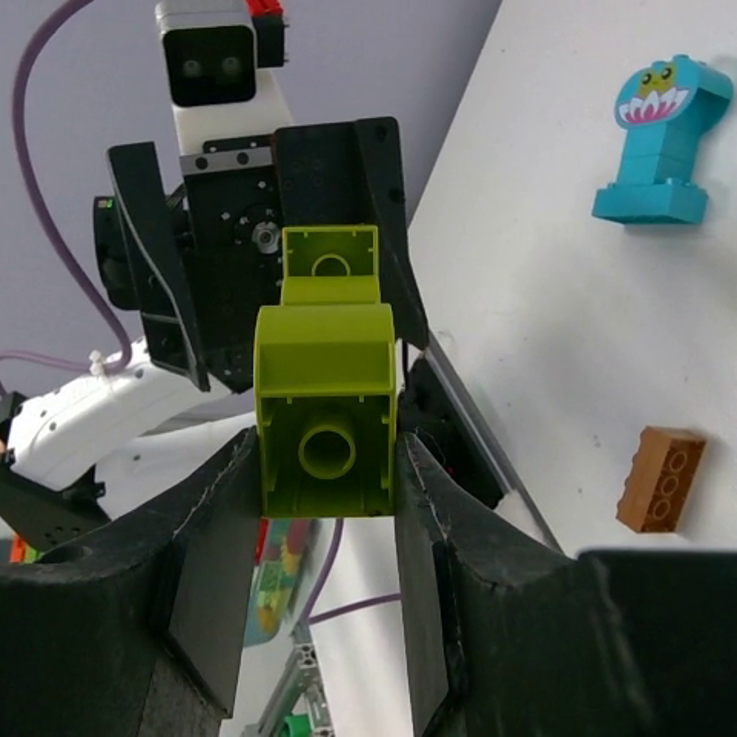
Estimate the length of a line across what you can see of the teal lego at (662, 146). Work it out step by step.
True size ~ 10.0 cm
Edge pixels: (644, 223), (685, 55)
Size in pixels = sqrt((685 - 644)**2 + (223 - 55)**2) = 173 px
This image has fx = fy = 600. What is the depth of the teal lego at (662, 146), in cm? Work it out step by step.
Distance from the camera = focal length * true size / size in pixels = 600 * 10.0 / 173 = 34.7 cm
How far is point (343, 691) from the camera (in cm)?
79.3
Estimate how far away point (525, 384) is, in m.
0.516
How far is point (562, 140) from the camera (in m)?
0.499
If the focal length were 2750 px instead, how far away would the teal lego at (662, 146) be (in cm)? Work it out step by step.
Distance from the camera = focal length * true size / size in pixels = 2750 * 10.0 / 173 = 159.0 cm
